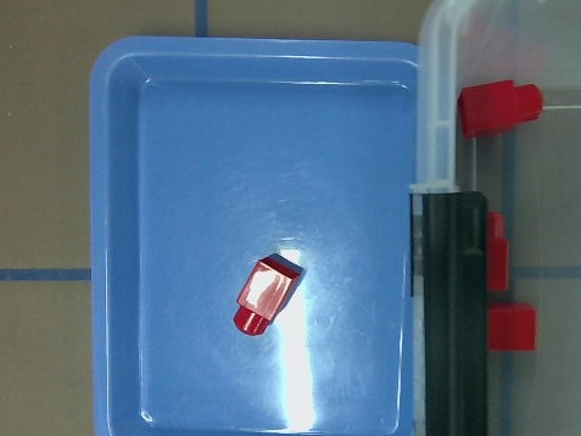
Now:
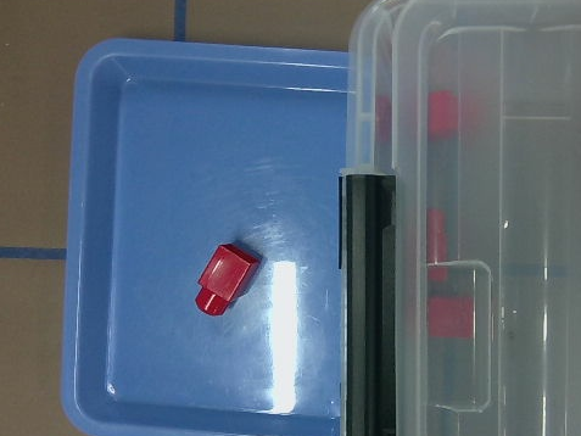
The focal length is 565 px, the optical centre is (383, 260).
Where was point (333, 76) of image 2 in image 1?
[371, 69]
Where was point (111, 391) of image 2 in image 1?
[146, 418]
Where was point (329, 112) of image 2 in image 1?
[368, 108]
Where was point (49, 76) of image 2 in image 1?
[59, 80]
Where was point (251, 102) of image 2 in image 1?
[283, 101]
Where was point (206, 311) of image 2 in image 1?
[245, 331]
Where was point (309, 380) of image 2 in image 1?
[357, 398]
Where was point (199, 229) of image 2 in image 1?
[232, 242]
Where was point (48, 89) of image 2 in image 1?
[59, 94]
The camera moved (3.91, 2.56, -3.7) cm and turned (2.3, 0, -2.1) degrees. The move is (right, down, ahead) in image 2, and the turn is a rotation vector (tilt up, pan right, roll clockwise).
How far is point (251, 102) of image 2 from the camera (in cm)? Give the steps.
Match in image 1: (283, 101)
Lens distortion: small
Corrected for the turn = (283, 101) rotated by (-2.3, 0, 2.1) degrees = (289, 122)
Disparity in x = 289 − 251 = 38 px
Pixels from centre = 289 − 383 = -94 px
Depth = (focal length × move right − pixels from centre × move ahead) / disparity = (565 × 3.91 − (-94) × (-3.7)) / 38 = (2209.15 − 347.8) / 38 = 1861.35 / 38 = 49.0 cm
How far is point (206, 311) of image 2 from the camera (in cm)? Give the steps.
Match in image 1: (245, 331)
Lens distortion: small
Corrected for the turn = (245, 331) rotated by (-2.3, 0, 2.1) degrees = (241, 349)
Disparity in y = 349 − 311 = 38 px
Pixels from centre = 349 − 260 = 89 px
Depth = (focal length × move down − pixels from centre × move ahead) / disparity = (565 × 2.56 − 89 × (-3.7)) / 38 = (1446.4 − (-329.3)) / 38 = 1775.7 / 38 = 46.7 cm
